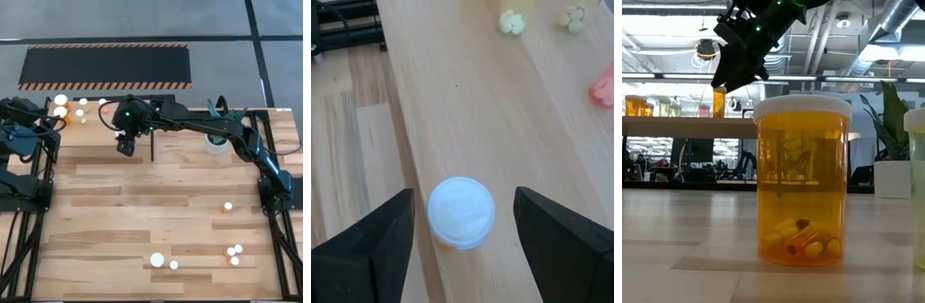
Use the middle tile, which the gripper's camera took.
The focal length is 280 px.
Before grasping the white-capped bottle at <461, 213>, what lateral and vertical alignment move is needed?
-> Left 0.002m, then down 0.003m.
